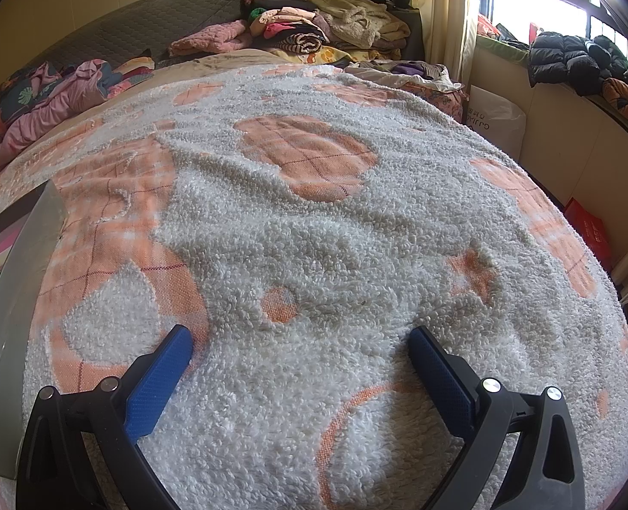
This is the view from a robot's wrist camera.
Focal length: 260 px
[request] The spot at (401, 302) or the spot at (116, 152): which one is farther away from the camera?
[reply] The spot at (116, 152).
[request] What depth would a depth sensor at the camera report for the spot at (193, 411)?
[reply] Close to 71 mm.
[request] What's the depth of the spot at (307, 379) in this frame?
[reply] Looks like 82 mm.
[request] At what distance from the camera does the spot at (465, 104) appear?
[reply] The depth is 993 mm.
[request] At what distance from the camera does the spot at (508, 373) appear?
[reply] Approximately 78 mm.
